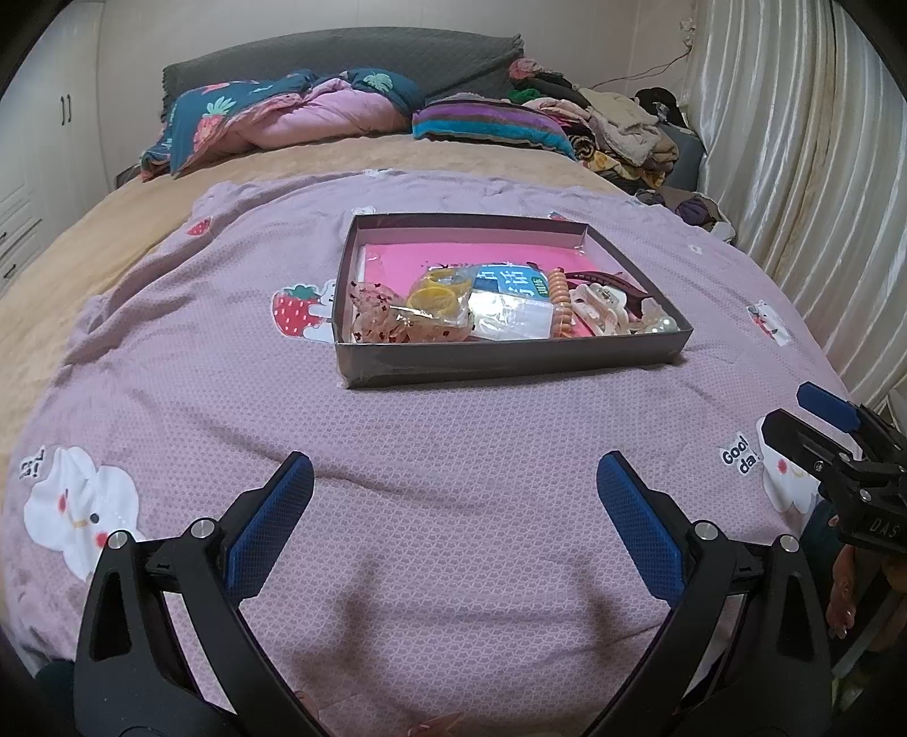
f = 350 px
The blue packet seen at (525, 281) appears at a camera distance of thirty-five centimetres.
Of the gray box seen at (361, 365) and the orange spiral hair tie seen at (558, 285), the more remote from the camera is the orange spiral hair tie.
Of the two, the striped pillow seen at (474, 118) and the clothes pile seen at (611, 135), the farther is the clothes pile.
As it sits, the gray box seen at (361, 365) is three centimetres tall.
